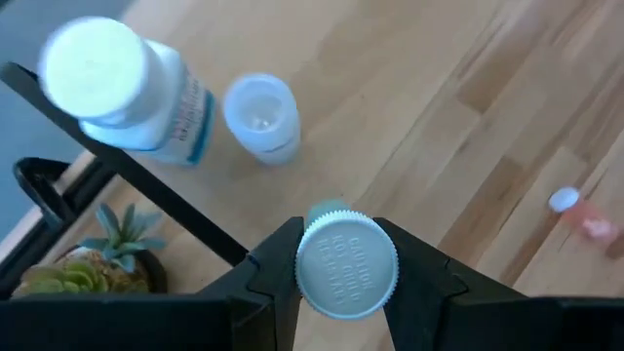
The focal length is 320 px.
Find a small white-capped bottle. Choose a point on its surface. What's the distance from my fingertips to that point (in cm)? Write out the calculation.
Where the fingertips would meet: at (343, 233), depth ≈ 11.0 cm
Small white-capped bottle: at (345, 265), depth ≈ 8.1 cm
Ahead = object depth − fingertip depth = 8.1 − 11.0 = -2.9 cm
Right of the fingertips ≈ -0.2 cm
Down from the fingertips ≈ 0.3 cm
Straight-line distance = √(ahead² + right² + down²) = √((-2.9)² + (-0.2)² + 0.3²) = 2.9 cm
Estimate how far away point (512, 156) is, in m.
0.344
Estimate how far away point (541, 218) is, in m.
0.337
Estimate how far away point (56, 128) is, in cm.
33.9
